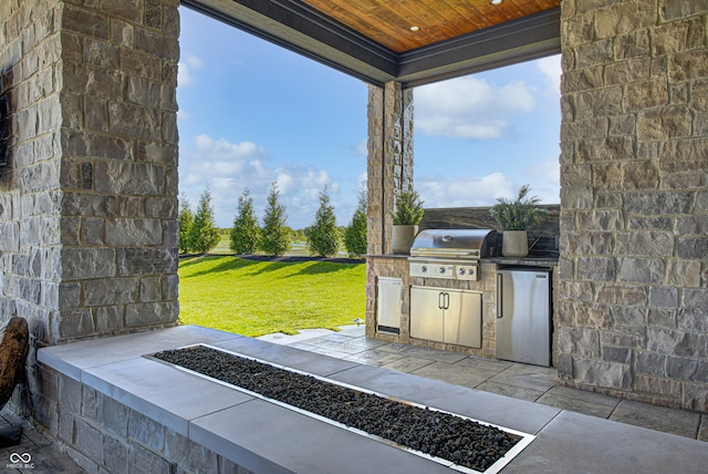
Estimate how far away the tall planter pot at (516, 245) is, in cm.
427.3
